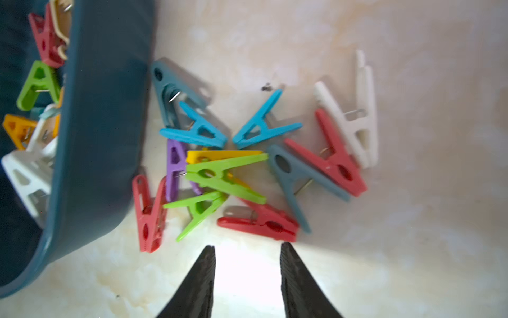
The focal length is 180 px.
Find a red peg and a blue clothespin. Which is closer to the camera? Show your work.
Red peg: at (48, 42), depth ≈ 16.5 cm
Blue clothespin: at (267, 133), depth ≈ 12.5 cm
Comparison: 12.5 < 16.5
Closer: blue clothespin
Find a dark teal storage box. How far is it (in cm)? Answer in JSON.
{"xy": [110, 50], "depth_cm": 10.7}
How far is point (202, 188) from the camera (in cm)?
13.7
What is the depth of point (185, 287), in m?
0.067
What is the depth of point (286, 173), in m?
0.117
